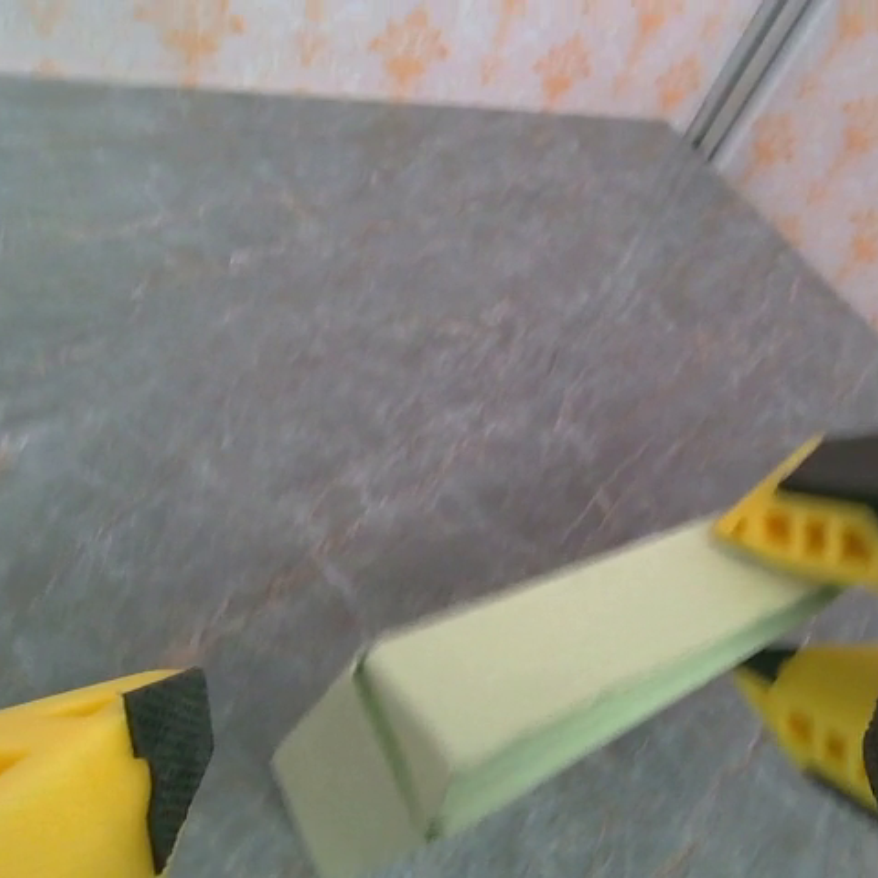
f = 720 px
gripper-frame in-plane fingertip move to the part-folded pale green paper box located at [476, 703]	left: 13 mm; down: 35 mm
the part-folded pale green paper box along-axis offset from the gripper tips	34 mm
